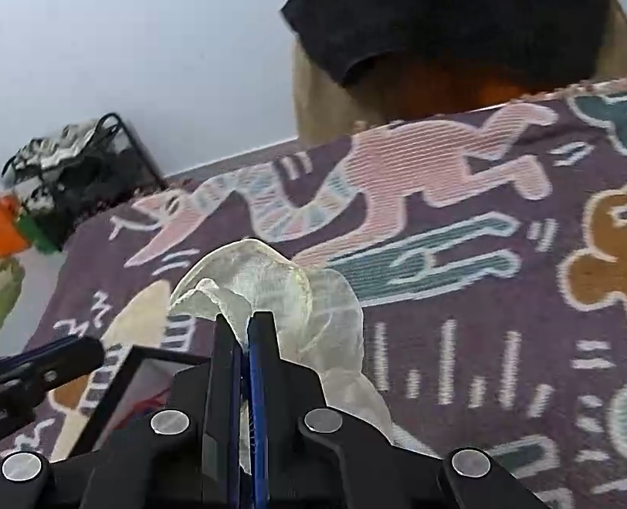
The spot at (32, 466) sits 2.5 inches from the camera.
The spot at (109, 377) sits 14.8 inches from the camera.
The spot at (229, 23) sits 60.6 inches from the camera.
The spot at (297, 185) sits 18.5 inches from the camera.
